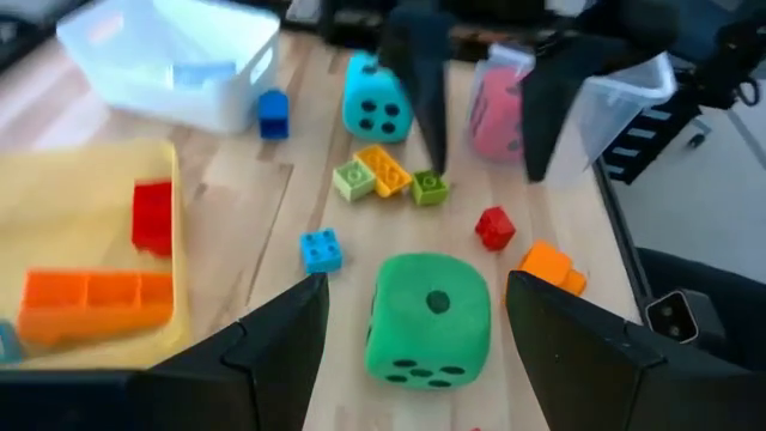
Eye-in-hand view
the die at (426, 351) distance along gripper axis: 10.7 cm
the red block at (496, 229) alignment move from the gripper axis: 9.5 cm to the right, 8.2 cm down
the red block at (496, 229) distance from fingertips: 28.3 cm
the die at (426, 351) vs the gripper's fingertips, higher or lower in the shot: Lower
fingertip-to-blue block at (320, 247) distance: 24.8 cm
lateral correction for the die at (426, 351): Right
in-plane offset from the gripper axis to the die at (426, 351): 1.5 cm to the right, 10.9 cm down
